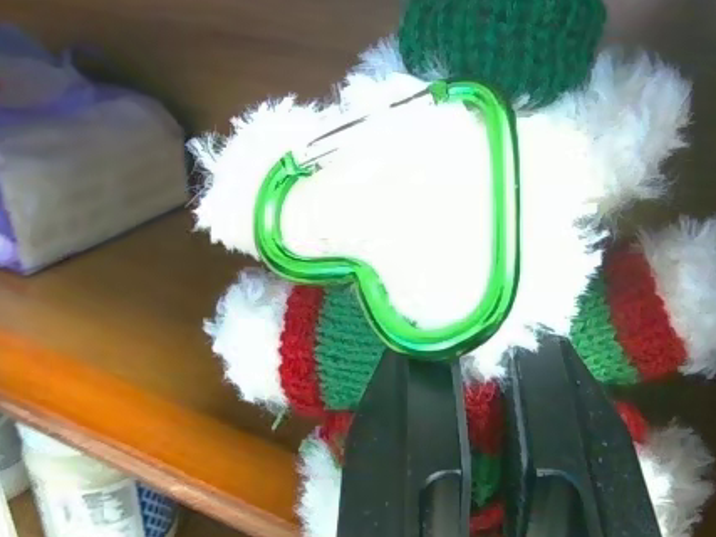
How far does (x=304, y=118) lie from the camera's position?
10.6 cm

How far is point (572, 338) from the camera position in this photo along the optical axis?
3.80 inches

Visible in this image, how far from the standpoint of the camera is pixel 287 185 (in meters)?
0.10

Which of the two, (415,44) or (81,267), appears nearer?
(415,44)

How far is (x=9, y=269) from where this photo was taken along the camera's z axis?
328mm

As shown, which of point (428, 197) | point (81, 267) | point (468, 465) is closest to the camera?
point (468, 465)

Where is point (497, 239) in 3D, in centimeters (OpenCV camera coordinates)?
(1.9, -0.4, 8.8)

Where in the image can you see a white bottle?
(93,509)

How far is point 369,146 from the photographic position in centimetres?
10.1

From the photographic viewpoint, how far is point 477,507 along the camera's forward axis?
96mm

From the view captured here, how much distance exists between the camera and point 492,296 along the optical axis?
0.285 feet

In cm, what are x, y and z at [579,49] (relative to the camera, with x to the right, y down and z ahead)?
(3.4, -3.3, 9.8)

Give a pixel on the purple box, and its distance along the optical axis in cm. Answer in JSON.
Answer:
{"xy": [14, 173], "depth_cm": 31.3}

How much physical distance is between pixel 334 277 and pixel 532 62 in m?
0.04

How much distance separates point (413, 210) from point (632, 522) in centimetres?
5.0

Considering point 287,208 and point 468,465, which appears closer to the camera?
point 468,465

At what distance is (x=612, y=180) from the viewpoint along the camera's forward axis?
0.321ft

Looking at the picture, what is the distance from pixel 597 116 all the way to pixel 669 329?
35 millimetres
